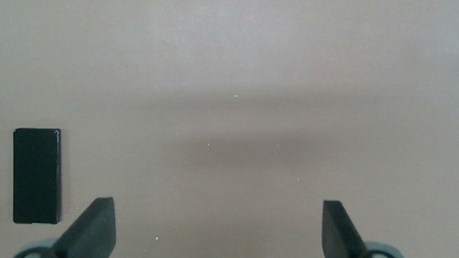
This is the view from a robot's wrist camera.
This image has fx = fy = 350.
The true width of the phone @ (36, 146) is 7 cm.
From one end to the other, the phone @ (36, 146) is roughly 16 cm.
